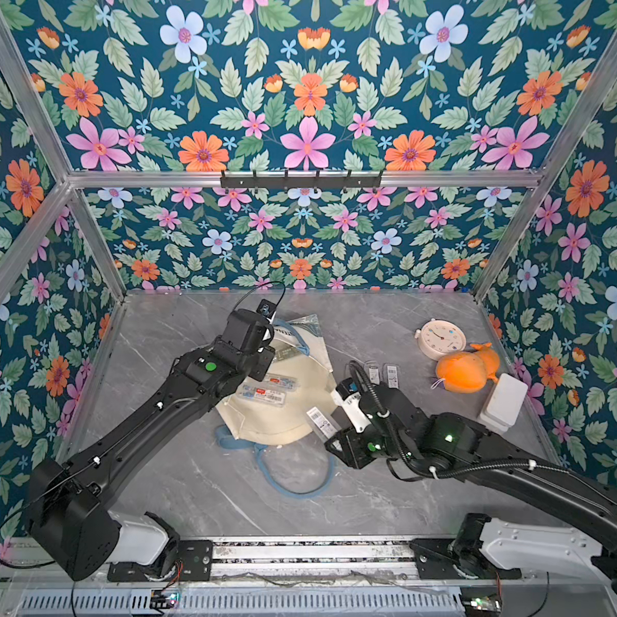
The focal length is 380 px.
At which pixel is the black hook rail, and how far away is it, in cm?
(285, 183), 93.5 cm
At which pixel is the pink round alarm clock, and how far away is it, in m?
(435, 339), 1.081 m
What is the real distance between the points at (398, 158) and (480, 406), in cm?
65.8
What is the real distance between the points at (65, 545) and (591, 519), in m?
0.593
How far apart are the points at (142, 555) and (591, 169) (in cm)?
117.2
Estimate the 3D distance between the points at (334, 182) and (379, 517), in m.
0.786
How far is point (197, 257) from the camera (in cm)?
116.6
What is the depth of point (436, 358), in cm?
105.4
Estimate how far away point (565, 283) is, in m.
0.903
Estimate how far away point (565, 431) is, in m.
0.915
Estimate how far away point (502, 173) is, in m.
0.943
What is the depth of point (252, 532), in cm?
79.7
